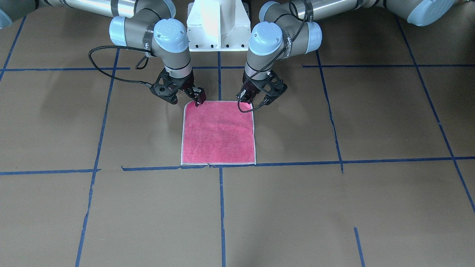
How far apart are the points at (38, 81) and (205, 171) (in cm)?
70.3
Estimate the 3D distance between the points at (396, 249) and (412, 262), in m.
0.055
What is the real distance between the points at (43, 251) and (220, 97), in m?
0.701
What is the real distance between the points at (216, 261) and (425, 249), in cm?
61.0
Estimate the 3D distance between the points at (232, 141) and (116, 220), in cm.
42.1
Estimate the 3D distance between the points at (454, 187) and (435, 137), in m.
0.181
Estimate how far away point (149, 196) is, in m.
0.785
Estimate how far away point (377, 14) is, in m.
1.150
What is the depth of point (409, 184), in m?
0.840
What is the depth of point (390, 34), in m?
1.112
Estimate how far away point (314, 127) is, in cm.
90.9
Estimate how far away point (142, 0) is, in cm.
70.2
